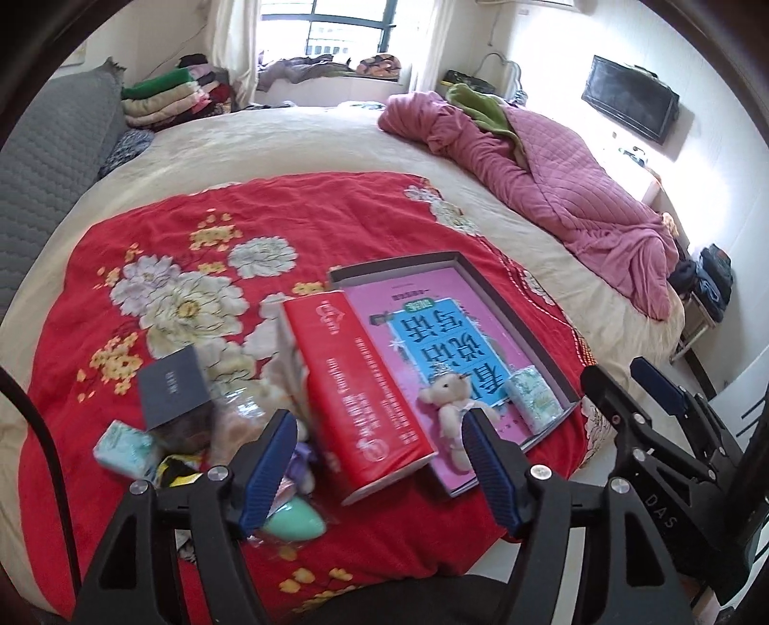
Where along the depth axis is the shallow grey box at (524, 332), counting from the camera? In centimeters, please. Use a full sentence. Relative to the camera, the shallow grey box at (524, 332) sits at a depth of 38.1 cm.
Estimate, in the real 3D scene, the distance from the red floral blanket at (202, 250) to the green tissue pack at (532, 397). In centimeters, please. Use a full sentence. Measured in 3D, the distance from the red floral blanket at (202, 250) to the green tissue pack at (532, 397) is 53.1 cm.
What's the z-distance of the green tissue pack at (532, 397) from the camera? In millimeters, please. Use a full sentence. From the lens, the green tissue pack at (532, 397) is about 307 mm away.
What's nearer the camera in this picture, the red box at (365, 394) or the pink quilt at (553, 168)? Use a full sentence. Measured from the camera, the closer of the red box at (365, 394) and the pink quilt at (553, 168) is the red box.
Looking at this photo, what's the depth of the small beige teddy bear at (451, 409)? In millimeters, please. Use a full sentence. The distance between the lens and the small beige teddy bear at (451, 409) is 279 mm.
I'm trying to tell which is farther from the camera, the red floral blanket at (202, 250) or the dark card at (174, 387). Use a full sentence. Of the red floral blanket at (202, 250) and the dark card at (174, 387), the more remote from the camera is the red floral blanket.
